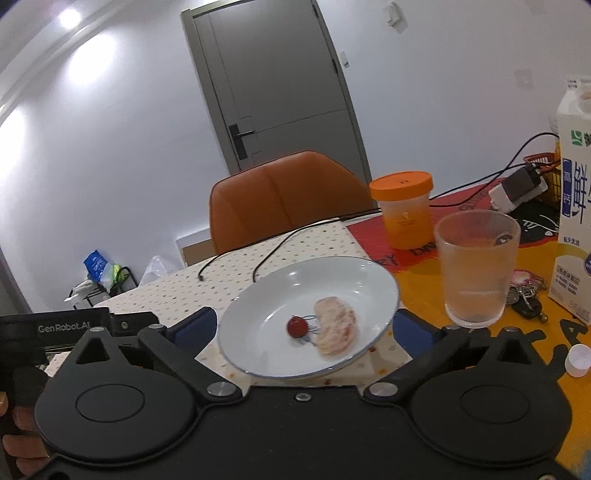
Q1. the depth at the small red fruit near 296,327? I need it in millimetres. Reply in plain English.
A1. The depth of the small red fruit near 296,327 is 296 mm.

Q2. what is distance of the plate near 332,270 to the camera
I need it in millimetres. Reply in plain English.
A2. Looking through the camera, the plate near 332,270 is about 369 mm away.

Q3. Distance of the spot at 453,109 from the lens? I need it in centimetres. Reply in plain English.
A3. The distance between the lens and the spot at 453,109 is 74.4 cm.

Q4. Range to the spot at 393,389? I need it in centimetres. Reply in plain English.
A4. In camera coordinates, the spot at 393,389 has a depth of 5.6 cm.

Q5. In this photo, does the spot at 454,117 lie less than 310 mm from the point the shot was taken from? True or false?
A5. false

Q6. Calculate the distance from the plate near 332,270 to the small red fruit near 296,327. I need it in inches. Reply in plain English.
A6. The straight-line distance between the plate near 332,270 and the small red fruit near 296,327 is 4.1 in.

